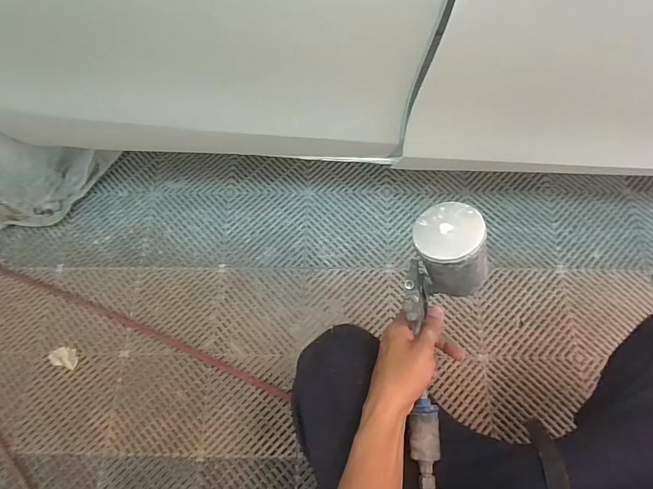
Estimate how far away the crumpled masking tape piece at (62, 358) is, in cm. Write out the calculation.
Edges: (46, 358), (78, 358)
Actual size ≈ 7.2 cm
Apparent size = 78 − 46 = 32 px
Focal length ≈ 390 px
Distance from the camera = focal length × actual size / apparent size = 390 × 7.2 / 32 = 87.8 cm
